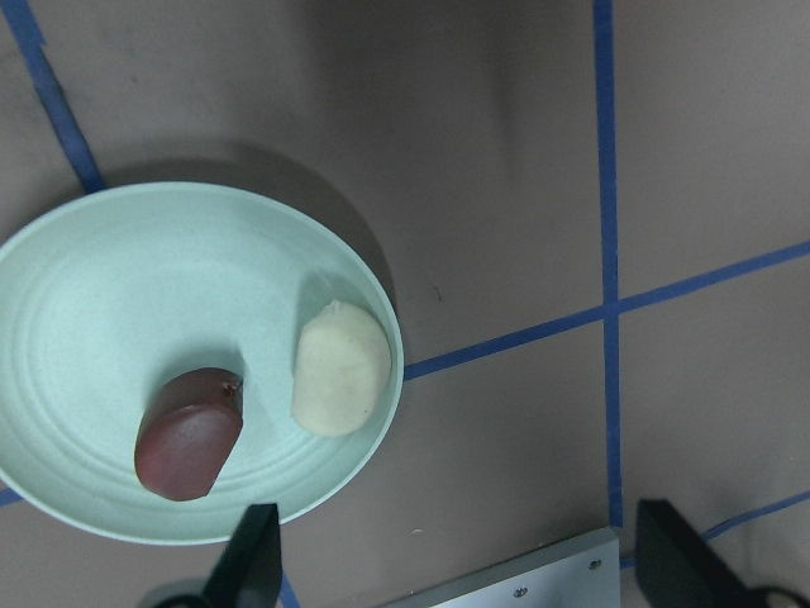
(1) Should the end effector go left or right so it's aligned with the plate seen at (136,285)?
Solution: left
(2) How far should the end effector advance along its axis to be level with the plate seen at (136,285) in metres?
Solution: 0.115 meters
(3) Gripper frame: the plate seen at (136,285)'s up/down offset from the tool axis in metres?
Solution: up by 0.055 meters
